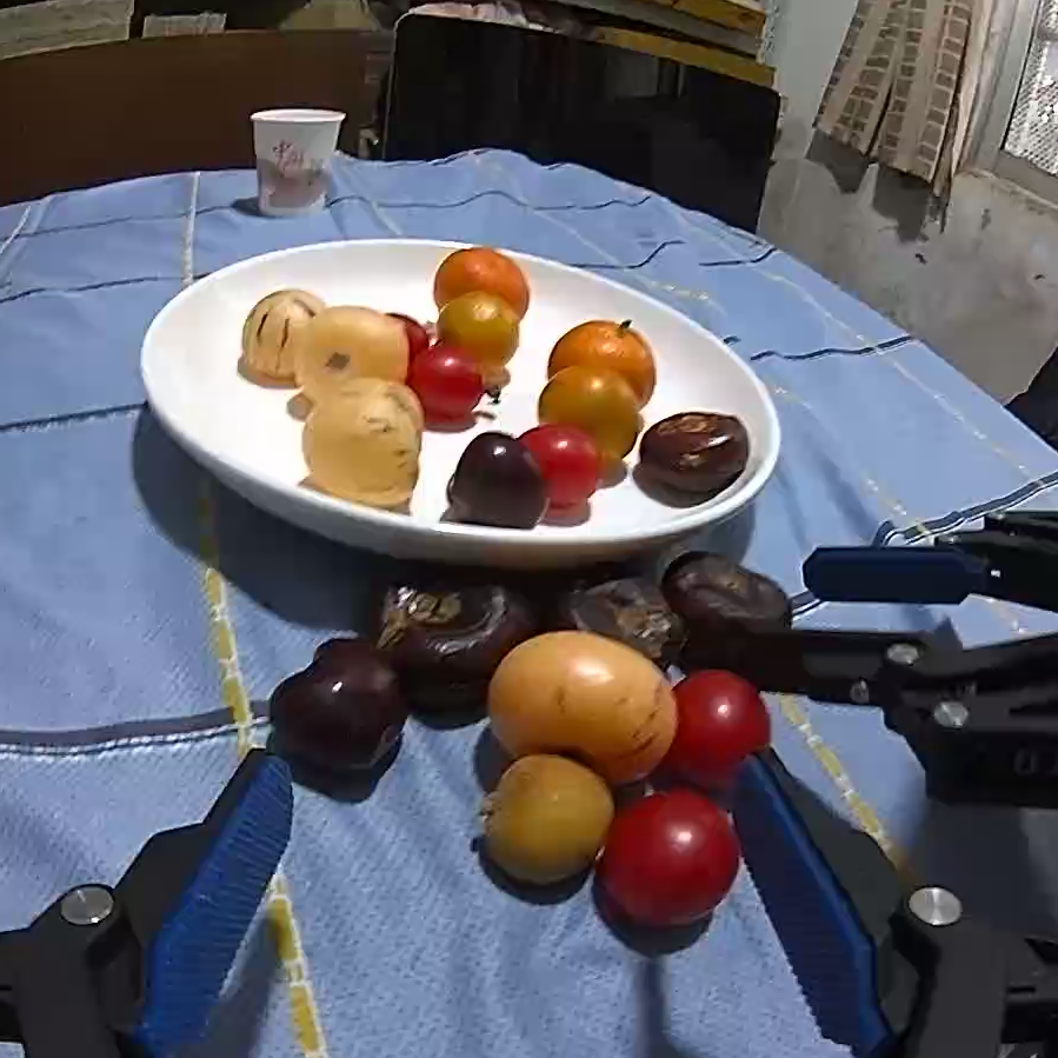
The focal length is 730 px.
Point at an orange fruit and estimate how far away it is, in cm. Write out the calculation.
Pixel: (609, 345)
Endpoints: (560, 338), (656, 371)
Apparent span = sqrt((656 - 560)^2 + (371 - 338)^2) = 102 px
True span: about 4.2 cm
Depth = focal length * true span / apparent span = 730 * 4.2 / 102 = 30.1 cm
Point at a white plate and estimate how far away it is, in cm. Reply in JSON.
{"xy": [235, 425], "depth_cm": 25.6}
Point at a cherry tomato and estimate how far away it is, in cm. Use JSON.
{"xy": [667, 866], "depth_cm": 13.9}
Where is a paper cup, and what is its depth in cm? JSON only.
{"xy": [294, 144], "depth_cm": 45.7}
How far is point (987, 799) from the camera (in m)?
0.115
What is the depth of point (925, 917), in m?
0.069
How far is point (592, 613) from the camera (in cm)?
19.7
